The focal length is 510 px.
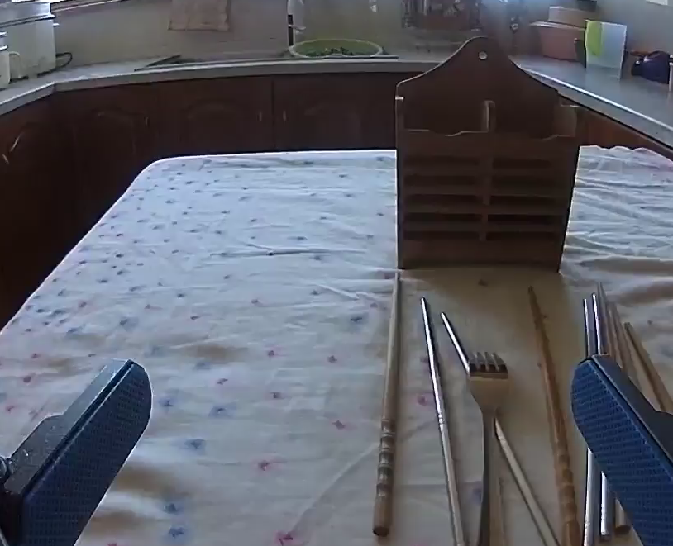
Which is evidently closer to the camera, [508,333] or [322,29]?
[508,333]

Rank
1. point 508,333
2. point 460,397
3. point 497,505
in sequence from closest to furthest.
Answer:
point 497,505
point 460,397
point 508,333

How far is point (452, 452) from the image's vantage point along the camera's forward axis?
24.6cm

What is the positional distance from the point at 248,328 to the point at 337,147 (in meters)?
1.16

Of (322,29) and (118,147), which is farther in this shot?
(322,29)

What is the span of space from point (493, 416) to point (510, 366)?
0.161 feet

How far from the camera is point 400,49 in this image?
1.78 m

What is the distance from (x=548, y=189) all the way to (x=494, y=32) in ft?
5.06

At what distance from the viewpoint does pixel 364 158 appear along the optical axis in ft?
2.44

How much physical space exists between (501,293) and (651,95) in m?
0.97

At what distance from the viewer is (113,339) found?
354mm

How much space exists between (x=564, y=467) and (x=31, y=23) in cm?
204.2

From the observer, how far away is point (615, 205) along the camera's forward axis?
0.53m

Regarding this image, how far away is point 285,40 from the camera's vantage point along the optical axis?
1.78 m

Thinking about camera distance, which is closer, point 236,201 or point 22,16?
point 236,201

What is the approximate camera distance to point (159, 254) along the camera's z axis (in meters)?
0.49

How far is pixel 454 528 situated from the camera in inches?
8.07

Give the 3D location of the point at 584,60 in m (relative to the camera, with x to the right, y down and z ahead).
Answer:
(0.866, -0.724, 1.520)

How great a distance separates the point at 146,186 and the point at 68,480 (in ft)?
2.31

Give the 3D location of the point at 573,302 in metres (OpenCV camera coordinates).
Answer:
(0.178, 0.026, 0.358)

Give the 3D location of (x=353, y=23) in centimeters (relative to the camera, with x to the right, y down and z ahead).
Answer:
(5.8, -93.2, 175.6)

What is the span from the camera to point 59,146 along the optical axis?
1.36 m

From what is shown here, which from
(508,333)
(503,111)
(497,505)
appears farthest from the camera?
(503,111)
